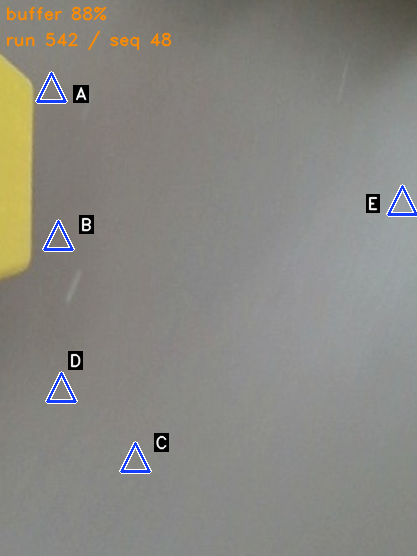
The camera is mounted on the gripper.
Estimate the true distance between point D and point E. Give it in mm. 215 millimetres
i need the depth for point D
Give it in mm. 361 millimetres, roughly.
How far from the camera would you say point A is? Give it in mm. 368 millimetres from the camera.
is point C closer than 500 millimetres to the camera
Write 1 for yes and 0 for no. 1
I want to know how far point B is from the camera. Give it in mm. I'd say 364 millimetres.
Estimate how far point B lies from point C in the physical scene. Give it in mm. I'd say 128 millimetres.
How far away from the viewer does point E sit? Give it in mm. The camera is 367 millimetres from point E.
